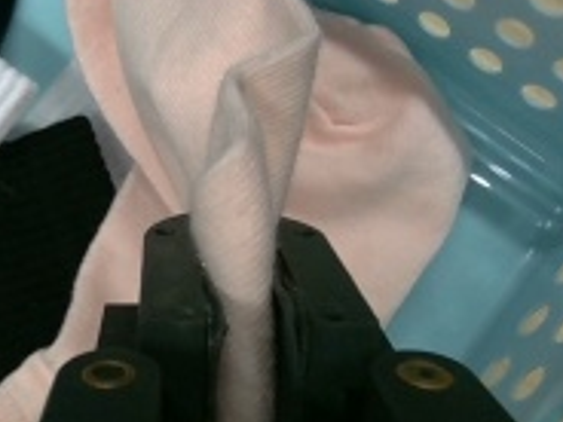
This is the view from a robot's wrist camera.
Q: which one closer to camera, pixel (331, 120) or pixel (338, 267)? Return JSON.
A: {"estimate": "pixel (338, 267)"}
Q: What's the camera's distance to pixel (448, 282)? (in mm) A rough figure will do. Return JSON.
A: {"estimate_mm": 183}
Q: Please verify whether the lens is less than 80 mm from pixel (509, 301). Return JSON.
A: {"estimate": false}
